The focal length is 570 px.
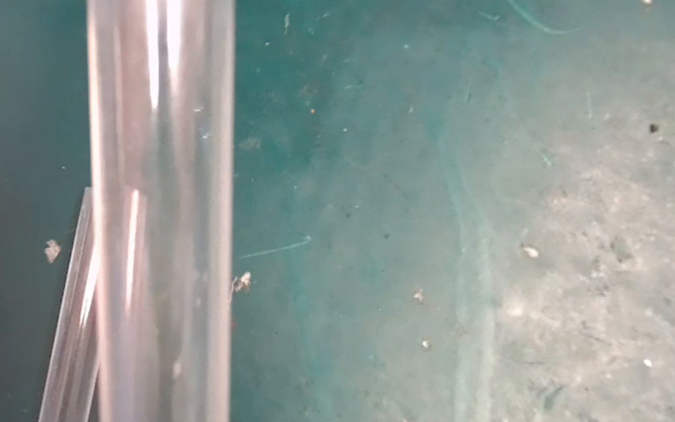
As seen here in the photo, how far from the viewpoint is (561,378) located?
176 millimetres

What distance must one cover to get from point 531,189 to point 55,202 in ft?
0.45

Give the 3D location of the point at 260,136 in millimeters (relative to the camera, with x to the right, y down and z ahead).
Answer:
(-24, -21, 175)

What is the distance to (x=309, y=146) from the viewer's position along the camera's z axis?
176 mm

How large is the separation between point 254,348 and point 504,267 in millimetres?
71

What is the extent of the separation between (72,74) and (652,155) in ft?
0.55

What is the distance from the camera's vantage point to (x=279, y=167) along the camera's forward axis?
17.5cm

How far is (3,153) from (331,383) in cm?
12.1

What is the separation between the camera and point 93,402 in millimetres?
163

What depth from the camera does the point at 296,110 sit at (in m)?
0.18

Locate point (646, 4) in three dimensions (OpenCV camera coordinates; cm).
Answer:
(8.0, -5.4, 18.7)

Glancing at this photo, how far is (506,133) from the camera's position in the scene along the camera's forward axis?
0.594ft

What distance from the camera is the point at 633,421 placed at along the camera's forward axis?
0.18 m

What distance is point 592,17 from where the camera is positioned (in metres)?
0.19

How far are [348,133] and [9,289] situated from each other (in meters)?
0.11

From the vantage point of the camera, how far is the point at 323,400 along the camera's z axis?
0.17 m

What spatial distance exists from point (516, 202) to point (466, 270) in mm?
22

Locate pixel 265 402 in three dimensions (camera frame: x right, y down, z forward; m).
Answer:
(-0.022, 0.050, 0.169)
